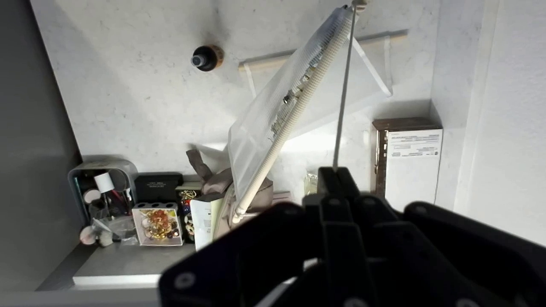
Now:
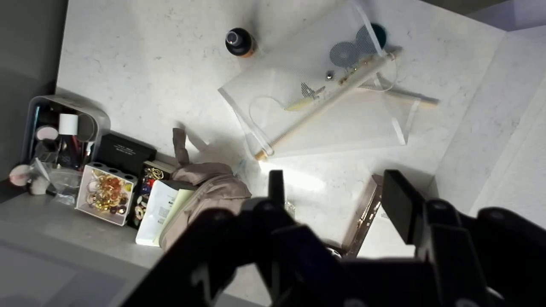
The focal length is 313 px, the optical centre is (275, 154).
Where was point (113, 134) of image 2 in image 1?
[142, 175]
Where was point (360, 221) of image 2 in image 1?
[375, 167]
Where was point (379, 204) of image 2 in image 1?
[386, 146]
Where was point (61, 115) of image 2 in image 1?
[95, 177]
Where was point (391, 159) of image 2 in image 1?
[384, 100]
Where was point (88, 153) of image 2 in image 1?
[129, 199]
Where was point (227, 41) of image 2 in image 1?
[195, 65]
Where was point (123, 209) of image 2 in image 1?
[176, 232]
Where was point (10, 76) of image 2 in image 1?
[44, 164]
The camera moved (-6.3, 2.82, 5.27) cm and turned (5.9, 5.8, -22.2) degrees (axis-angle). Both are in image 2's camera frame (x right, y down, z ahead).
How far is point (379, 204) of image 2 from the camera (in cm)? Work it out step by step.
Match in image 1: (386, 146)
Lens distortion: small
With the camera's turn undone = (386, 146) rotated by (-5.9, -5.8, 22.2) degrees = (342, 213)
Disparity in x = 342 - 379 = -37 px
Pixels from centre = 342 - 275 = 67 px
Depth = (focal length * move right - pixels from centre * move ahead) / disparity = (313 * (-6.3) - 67 * 5.27) / (-37) = (-1971.9 - 353.09) / (-37) = -2324.99 / (-37) = 62.8 cm
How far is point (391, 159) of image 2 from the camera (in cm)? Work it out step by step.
Match in image 1: (384, 100)
Lens distortion: small
With the camera's turn undone = (384, 100) rotated by (-5.9, -5.8, 22.2) degrees = (355, 171)
Disparity in x = 355 - 391 = -36 px
Pixels from centre = 355 - 275 = 80 px
Depth = (focal length * move right - pixels from centre * move ahead) / disparity = (313 * (-6.3) - 80 * 5.27) / (-36) = (-1971.9 - 421.6) / (-36) = -2393.5 / (-36) = 66.5 cm
